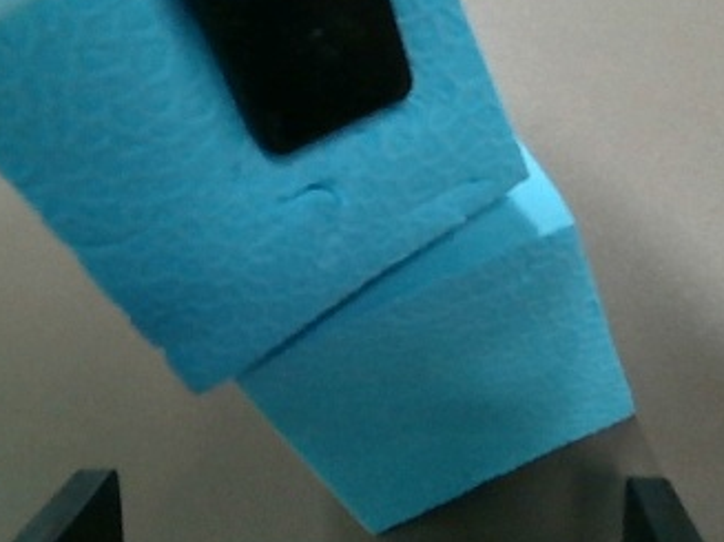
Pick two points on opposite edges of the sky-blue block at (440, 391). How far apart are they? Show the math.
Actual size ≈ 6.1 cm
Edge pixels: (322, 479), (592, 279)
Size in the image = √((592 − 322)² + (479 − 279)²) = 336 px
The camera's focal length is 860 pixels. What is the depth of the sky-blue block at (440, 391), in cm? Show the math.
Depth = focal length × actual size ÷ size in the image = 860 × 6.1 ÷ 336 = 15.6 cm
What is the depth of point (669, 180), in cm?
21.6
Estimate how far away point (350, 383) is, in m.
0.143
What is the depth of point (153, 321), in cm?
12.0
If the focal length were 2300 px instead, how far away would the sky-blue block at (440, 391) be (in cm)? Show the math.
Depth = focal length × actual size ÷ size in the image = 2300 × 6.1 ÷ 336 = 41.8 cm
